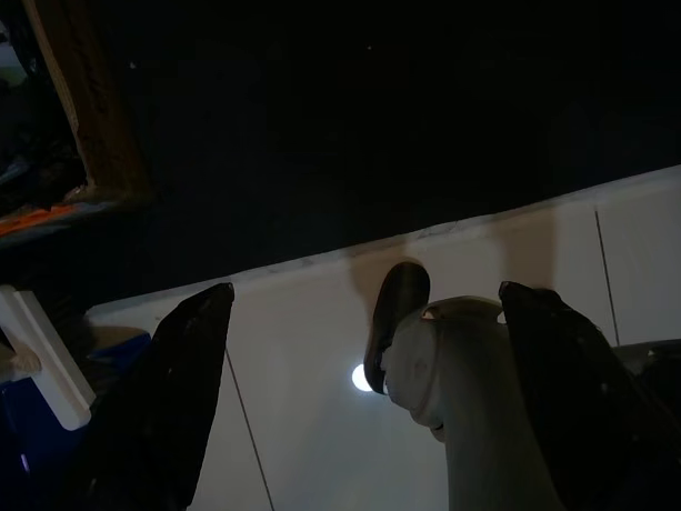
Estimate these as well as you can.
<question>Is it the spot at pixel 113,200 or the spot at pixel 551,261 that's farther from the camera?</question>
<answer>the spot at pixel 551,261</answer>
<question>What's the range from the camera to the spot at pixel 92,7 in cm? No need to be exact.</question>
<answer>60 cm</answer>
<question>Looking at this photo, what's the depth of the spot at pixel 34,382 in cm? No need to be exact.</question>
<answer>60 cm</answer>
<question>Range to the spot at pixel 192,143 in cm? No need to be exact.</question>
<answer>64 cm</answer>
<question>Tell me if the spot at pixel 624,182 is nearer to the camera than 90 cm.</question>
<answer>yes</answer>
